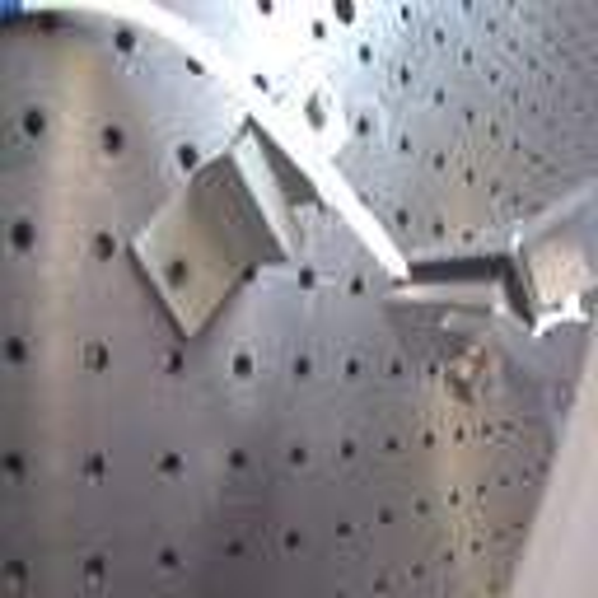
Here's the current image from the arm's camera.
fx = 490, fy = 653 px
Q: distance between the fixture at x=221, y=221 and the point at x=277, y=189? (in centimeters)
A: The direct distance between the fixture at x=221, y=221 and the point at x=277, y=189 works out to 2.3 centimeters.
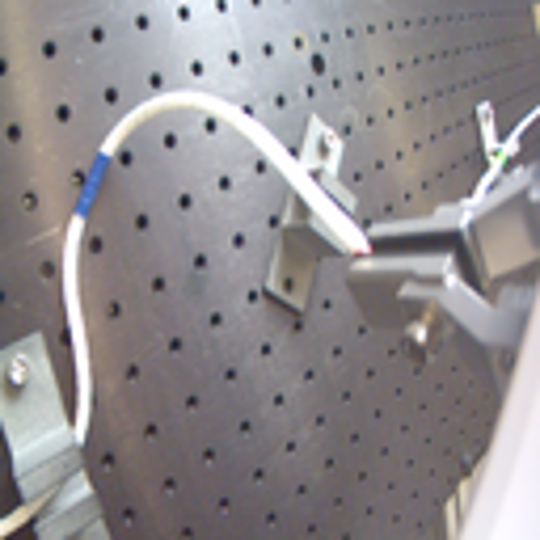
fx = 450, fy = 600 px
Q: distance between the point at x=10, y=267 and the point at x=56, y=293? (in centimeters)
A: The direct distance between the point at x=10, y=267 and the point at x=56, y=293 works out to 2.3 centimeters.
